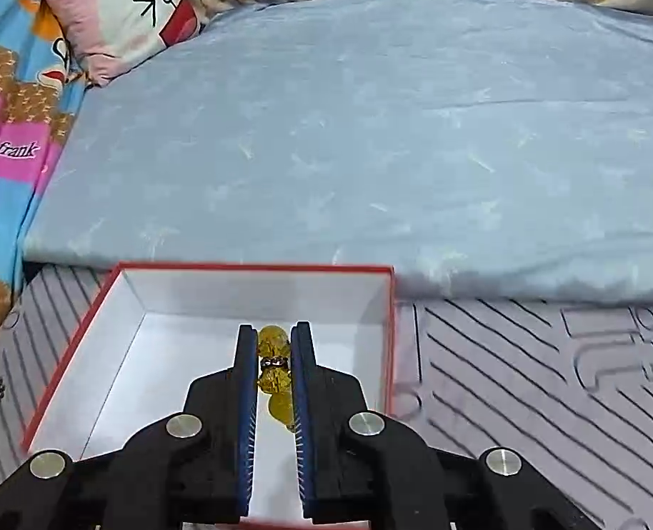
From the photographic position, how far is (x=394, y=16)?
794mm

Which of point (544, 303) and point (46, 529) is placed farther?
point (544, 303)

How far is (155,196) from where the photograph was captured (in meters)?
0.452

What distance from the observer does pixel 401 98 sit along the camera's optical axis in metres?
0.556

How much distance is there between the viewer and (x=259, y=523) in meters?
0.194

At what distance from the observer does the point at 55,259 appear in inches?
16.61

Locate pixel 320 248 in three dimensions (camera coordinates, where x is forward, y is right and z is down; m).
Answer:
(0.376, -0.005, -0.014)

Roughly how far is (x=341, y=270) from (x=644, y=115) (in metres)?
0.532

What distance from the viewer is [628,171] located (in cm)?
41.0

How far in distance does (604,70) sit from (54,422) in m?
0.877

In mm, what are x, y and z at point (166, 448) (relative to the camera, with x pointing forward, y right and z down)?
(66, -26, 31)

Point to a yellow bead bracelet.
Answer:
(274,368)

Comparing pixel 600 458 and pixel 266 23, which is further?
pixel 266 23

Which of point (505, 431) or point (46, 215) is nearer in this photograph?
point (505, 431)

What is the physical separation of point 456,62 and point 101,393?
25.84 inches

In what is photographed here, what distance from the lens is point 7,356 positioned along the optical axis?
355 mm

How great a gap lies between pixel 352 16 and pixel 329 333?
72.9 centimetres

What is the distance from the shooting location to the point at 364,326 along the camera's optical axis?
1.155 feet
